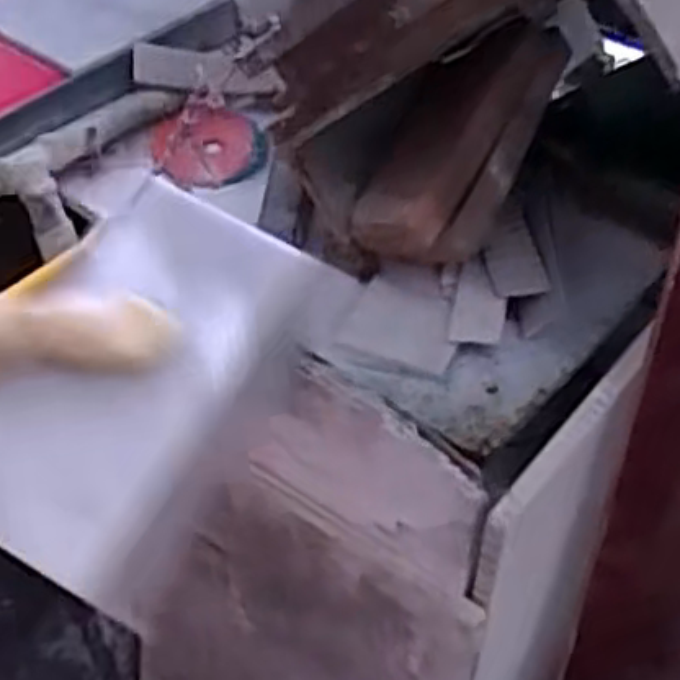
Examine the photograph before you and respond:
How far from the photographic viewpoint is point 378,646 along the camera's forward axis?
0.719m

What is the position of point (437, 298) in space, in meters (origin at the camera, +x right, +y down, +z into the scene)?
(0.064, -0.028, 0.687)

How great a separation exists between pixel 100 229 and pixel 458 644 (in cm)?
38.0

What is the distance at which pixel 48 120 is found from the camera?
71.5 cm

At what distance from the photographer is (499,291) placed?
68.2cm

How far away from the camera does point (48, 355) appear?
1.227 feet

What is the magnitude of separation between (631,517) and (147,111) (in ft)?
1.459

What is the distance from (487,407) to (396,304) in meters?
0.093

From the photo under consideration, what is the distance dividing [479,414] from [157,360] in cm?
31.2

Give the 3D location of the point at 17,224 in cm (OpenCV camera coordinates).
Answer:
(-22.9, -8.2, 73.2)

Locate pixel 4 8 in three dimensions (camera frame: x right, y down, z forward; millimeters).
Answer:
(-260, -256, 793)

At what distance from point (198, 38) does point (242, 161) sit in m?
0.097

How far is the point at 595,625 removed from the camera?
78.5 centimetres

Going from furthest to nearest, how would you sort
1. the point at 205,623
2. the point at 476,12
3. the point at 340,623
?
the point at 205,623 → the point at 340,623 → the point at 476,12

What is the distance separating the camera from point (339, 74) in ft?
1.992

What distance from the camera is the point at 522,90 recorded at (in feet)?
2.341

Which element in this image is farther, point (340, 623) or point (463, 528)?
point (340, 623)

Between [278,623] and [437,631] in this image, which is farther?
[278,623]

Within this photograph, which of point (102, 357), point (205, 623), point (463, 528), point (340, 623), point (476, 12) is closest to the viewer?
point (102, 357)

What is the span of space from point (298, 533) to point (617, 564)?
225 millimetres

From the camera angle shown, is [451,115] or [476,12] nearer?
[476,12]

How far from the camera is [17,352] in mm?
374

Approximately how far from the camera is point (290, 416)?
667mm
